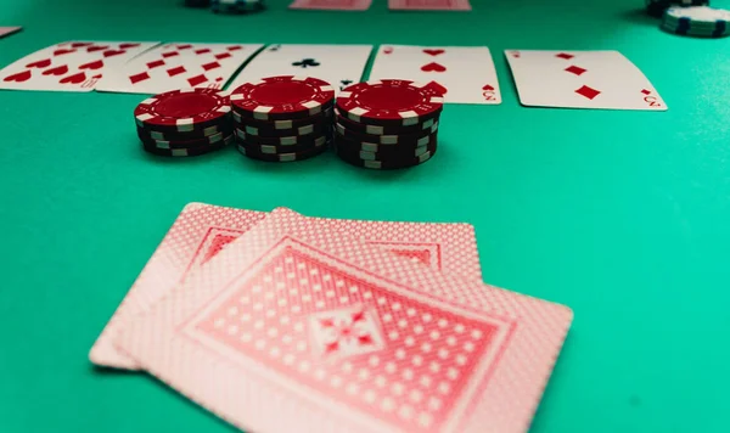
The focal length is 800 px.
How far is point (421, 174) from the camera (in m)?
0.276
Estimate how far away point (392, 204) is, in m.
0.259
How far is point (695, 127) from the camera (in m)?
0.310
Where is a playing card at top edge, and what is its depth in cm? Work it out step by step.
Pixel: (582, 80)
Opposite edges: (510, 67), (658, 94)
Size in the image = √((658 - 510)² + (94 - 67)²) = 150 px
Real size ≈ 6.6 cm
Distance from the camera = focal length · real size / size in the image = 800 · 6.6 / 150 = 35.2 cm
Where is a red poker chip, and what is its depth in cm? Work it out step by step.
Pixel: (389, 102)
Opposite edges: (337, 102), (443, 102)
Size in the image = 443 - 337 = 106 px
Real size ≈ 3.7 cm
Distance from the camera = focal length · real size / size in the image = 800 · 3.7 / 106 = 27.9 cm
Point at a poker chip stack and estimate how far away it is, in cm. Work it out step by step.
Pixel: (387, 124)
Opposite edges: (335, 131), (439, 114)
Size in the image = √((439 - 335)² + (131 - 114)²) = 105 px
Real size ≈ 3.6 cm
Distance from the camera = focal length · real size / size in the image = 800 · 3.6 / 105 = 27.4 cm
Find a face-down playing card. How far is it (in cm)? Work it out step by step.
Pixel: (231, 225)
Opposite edges: (136, 280), (472, 229)
Size in the image = √((472 - 136)² + (280 - 229)²) = 340 px
Real size ≈ 9.8 cm
Distance from the camera = focal length · real size / size in the image = 800 · 9.8 / 340 = 23.1 cm
